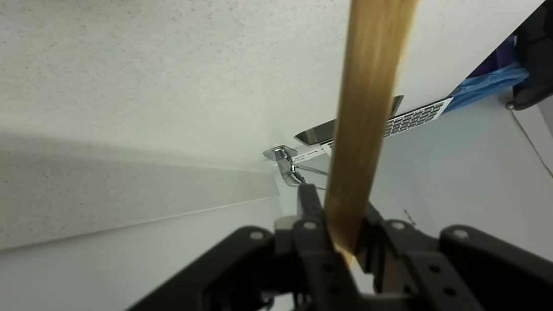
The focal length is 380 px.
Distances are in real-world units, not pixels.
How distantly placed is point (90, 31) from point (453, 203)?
1.971 metres

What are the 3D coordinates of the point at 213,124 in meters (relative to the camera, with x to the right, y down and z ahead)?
(-0.093, -0.045, 0.552)

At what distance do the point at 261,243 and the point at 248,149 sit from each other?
0.725m

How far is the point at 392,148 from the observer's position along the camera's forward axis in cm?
200.7

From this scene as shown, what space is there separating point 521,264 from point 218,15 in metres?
0.238

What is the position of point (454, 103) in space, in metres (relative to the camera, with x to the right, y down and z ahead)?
(0.759, -0.224, 1.652)

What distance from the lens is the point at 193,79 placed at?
0.367 m

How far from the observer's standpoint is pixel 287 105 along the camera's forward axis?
58.5 cm

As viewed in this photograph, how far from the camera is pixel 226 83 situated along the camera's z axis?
0.410 meters

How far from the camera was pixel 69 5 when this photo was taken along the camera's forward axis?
0.688ft

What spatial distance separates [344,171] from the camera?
121mm

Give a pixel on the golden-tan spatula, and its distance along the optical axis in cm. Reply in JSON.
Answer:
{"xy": [369, 78], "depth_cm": 10.0}

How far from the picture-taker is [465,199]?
1.904 m

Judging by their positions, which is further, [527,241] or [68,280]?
[527,241]

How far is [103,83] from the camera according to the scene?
12.31 inches

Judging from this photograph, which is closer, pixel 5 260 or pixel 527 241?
pixel 5 260

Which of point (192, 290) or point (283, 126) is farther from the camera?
point (283, 126)

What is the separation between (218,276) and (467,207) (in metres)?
2.047
